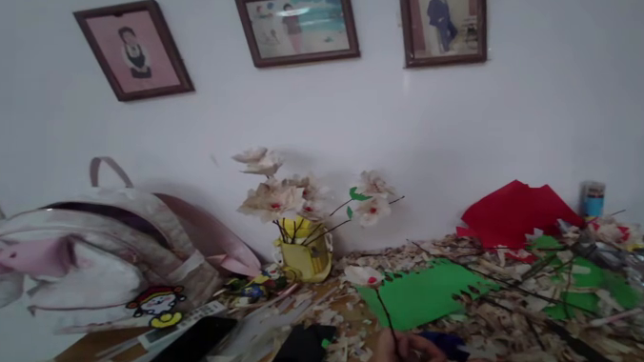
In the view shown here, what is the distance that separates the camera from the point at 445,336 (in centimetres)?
32.6

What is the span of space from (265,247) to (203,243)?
136 millimetres

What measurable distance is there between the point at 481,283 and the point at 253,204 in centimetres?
42.1

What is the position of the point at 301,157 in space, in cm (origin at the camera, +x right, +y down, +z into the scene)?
(-3.9, -6.7, 67.2)

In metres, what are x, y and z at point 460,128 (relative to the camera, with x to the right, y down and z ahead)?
(0.286, -0.145, 0.573)

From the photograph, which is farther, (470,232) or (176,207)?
(176,207)

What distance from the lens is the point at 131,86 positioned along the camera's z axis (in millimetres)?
676

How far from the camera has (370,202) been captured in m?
0.538

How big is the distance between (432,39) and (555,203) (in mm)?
520

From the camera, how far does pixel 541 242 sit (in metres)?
0.535

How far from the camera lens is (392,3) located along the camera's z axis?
1.728 feet

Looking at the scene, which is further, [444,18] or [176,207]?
[176,207]

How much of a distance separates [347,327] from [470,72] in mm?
645

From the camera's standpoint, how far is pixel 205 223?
75.7 cm

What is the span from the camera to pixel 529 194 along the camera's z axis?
0.582 m

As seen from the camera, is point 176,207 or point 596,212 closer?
point 596,212

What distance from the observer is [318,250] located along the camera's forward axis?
61.1 cm

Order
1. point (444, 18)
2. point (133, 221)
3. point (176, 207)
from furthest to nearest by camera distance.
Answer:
1. point (176, 207)
2. point (133, 221)
3. point (444, 18)

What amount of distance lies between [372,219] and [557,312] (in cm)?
34.9

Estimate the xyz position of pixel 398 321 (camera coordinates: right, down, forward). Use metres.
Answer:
(0.120, 0.292, 0.442)

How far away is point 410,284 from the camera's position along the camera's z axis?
510mm

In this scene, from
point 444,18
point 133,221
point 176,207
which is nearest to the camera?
point 444,18

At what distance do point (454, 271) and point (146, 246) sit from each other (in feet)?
1.763
